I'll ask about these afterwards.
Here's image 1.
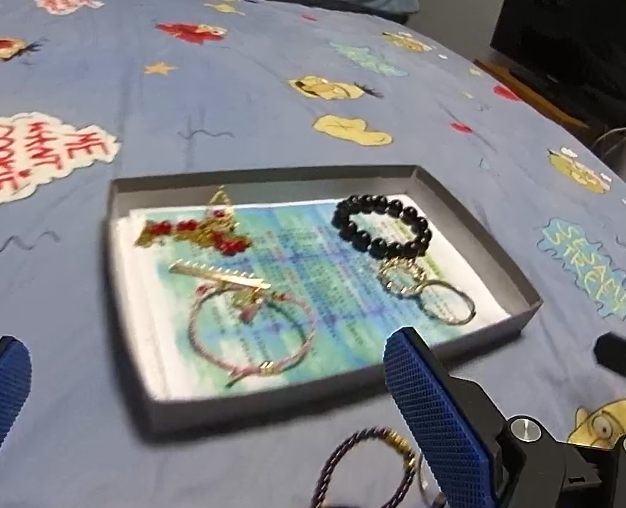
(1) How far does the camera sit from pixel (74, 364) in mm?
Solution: 222 mm.
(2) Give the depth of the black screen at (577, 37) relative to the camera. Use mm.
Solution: 1319 mm.
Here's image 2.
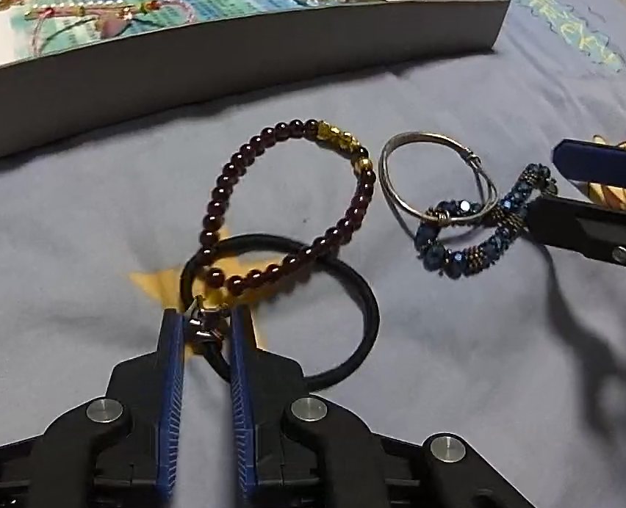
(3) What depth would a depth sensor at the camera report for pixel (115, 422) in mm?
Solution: 72 mm.
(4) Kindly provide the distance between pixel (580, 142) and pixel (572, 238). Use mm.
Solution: 68 mm.
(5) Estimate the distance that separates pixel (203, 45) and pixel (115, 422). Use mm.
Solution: 125 mm.
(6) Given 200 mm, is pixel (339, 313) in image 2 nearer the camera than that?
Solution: Yes.
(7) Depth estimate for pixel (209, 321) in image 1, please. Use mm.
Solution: 276 mm.
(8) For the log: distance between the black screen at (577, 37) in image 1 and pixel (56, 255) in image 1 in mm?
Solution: 1749 mm.
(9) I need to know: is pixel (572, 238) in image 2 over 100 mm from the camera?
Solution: Yes.
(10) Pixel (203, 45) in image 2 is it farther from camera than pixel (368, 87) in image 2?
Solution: No.
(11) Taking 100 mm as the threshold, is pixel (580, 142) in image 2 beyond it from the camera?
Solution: Yes.
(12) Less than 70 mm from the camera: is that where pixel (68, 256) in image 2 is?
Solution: No.
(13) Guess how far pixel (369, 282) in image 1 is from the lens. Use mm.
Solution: 345 mm.
